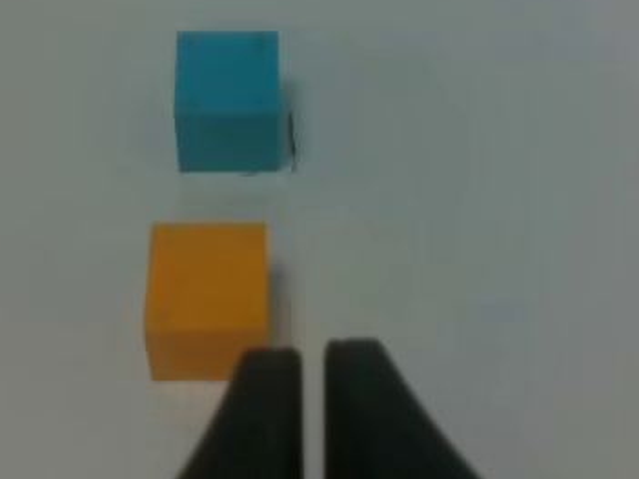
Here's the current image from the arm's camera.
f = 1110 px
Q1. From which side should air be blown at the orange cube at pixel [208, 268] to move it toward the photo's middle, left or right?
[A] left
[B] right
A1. A

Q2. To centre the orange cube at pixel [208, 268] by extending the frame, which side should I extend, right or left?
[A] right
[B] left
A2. B

